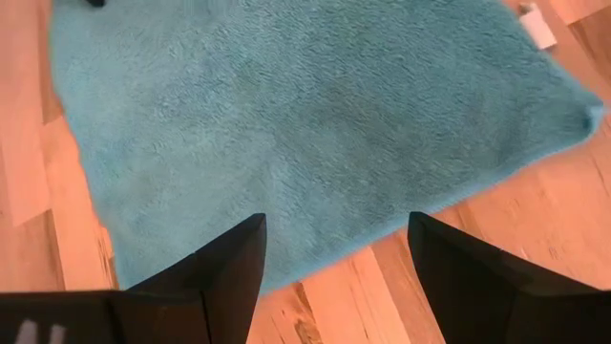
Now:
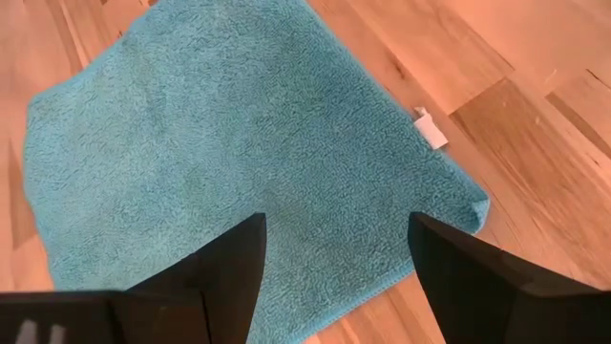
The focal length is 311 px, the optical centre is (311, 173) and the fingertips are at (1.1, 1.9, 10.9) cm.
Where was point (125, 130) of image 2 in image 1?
[166, 17]
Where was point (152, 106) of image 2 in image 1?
out of view
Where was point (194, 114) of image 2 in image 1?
[248, 2]
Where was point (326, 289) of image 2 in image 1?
[393, 194]
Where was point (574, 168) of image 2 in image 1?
out of view
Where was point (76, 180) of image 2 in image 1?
[109, 70]
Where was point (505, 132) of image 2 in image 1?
out of view
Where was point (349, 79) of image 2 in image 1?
out of view
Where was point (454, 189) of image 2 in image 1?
[560, 95]
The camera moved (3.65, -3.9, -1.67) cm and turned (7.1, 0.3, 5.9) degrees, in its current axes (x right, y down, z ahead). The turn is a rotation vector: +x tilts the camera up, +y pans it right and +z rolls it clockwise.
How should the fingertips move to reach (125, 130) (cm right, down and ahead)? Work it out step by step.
In image 1: (166, 17)
Lens distortion: small
Without the rotation = (166, 17) rotated by (-7.1, -0.3, -5.9) degrees = (159, 77)
Shift in y = 77 - 130 = -53 px
Pixels from centre = 77 - 173 = -96 px
Depth = (focal length * move down - pixels from centre * move ahead) / shift = (311 * (-3.9) - (-96) * (-1.67)) / (-53) = (-1212.9 - 160.32) / (-53) = -1373.22 / (-53) = 25.9 cm
Right of the camera ~ -15.7 cm
Down from the camera ~ -3.6 cm
Offset = (right, down, depth) - fingertips = (-15.7, -3.6, 25.9) - (1.1, 1.9, 10.9) = (-16.8, -5.5, 15.0) cm
Is that point where the fingertips would close? no
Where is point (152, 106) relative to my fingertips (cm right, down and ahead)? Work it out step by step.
In image 1: out of view, so can't triangulate
Depth by eye ~ 25.0 cm
Right of the camera = (x - centre x) * depth / focal length = (152 - 311) * 25.0 / 311 = -12.8 cm
Down from the camera = (y - centre y) * depth / focal length = (106 - 173) * 25.0 / 311 = -5.4 cm
Offset = (right, down, depth) - fingertips = (-12.8, -5.4, 25.0) - (1.1, 1.9, 10.9) = (-13.9, -7.3, 14.1) cm
Is that point where the fingertips would close? no
